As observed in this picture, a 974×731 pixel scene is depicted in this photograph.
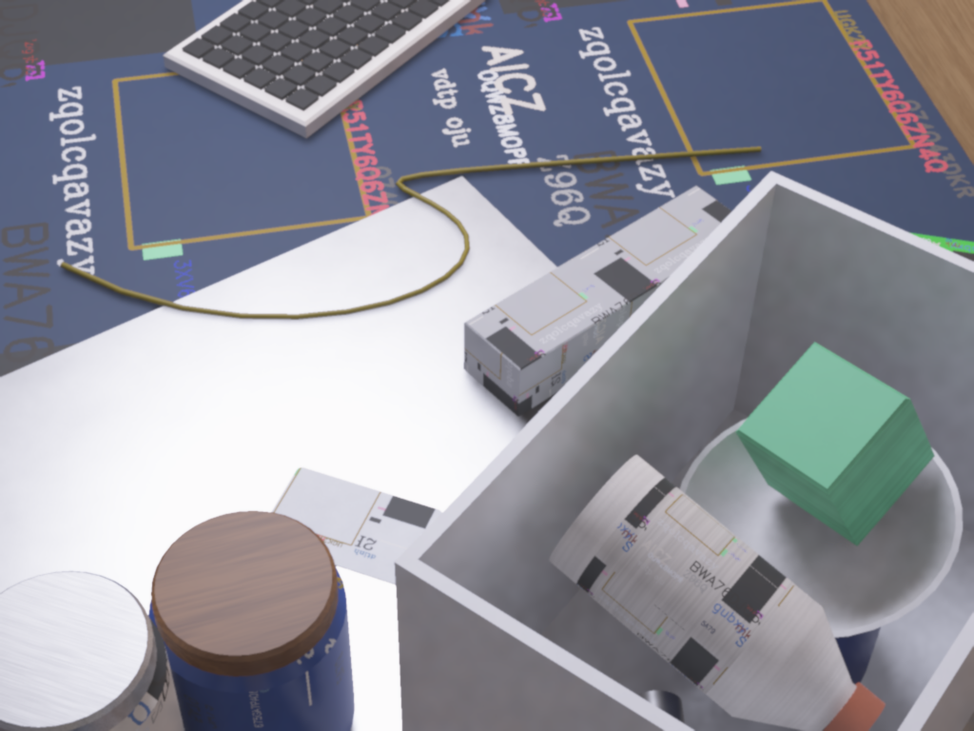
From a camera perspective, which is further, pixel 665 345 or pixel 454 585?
pixel 665 345

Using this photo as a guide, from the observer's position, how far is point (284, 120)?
1.092m

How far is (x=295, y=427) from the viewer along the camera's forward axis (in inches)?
35.96

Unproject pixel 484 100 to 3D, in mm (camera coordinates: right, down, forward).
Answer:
(-2, -183, 1124)

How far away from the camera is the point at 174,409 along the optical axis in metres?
0.921

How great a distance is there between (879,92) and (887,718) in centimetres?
50.8

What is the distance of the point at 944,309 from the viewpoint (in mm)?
786

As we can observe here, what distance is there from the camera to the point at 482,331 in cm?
91.2

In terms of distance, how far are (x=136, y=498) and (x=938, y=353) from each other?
425mm

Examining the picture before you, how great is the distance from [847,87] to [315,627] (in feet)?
2.076

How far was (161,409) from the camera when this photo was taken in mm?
921

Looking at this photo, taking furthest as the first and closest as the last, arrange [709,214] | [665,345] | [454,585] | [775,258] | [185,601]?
1. [709,214]
2. [775,258]
3. [665,345]
4. [185,601]
5. [454,585]

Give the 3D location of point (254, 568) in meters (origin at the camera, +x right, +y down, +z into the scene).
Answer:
(-0.102, 0.089, 0.711)

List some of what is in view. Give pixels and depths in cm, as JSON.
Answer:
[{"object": "jar", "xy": [255, 626], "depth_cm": 69.0}, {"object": "card", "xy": [356, 521], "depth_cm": 86.8}]

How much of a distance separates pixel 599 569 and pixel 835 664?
0.101 meters

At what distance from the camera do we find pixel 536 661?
619 millimetres

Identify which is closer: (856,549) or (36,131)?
(856,549)

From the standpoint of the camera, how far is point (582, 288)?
93.7 centimetres
